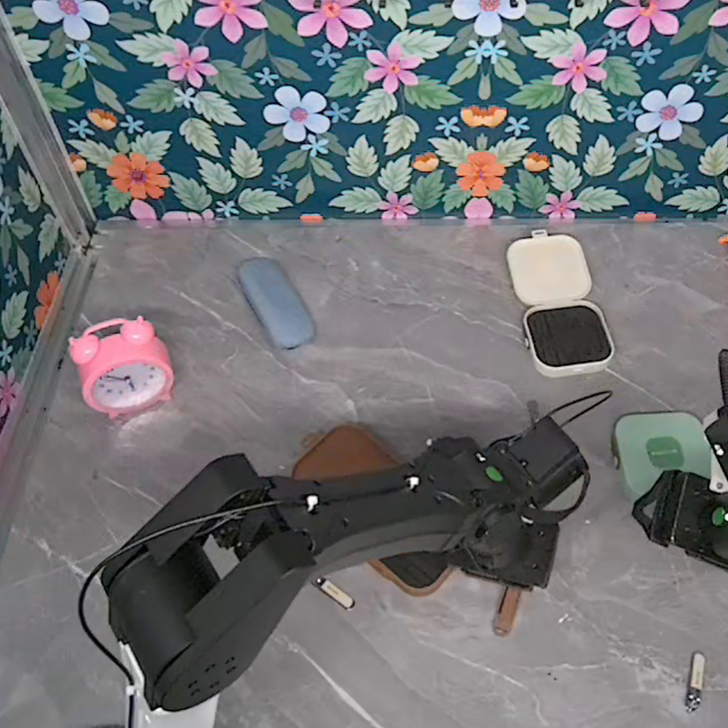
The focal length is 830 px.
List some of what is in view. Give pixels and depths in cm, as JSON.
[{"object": "pink alarm clock", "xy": [124, 368], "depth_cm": 98.5}, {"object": "cream clipper case", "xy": [567, 333], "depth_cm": 109.8}]
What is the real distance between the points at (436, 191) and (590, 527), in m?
0.533
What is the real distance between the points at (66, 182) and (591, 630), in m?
0.907
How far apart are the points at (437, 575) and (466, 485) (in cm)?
29.7
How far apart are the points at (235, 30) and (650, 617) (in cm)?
82.6
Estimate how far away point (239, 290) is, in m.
1.140
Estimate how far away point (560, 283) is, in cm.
113.9
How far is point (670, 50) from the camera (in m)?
1.046
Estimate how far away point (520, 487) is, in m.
0.703
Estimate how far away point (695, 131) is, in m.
1.143
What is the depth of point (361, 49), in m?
1.045
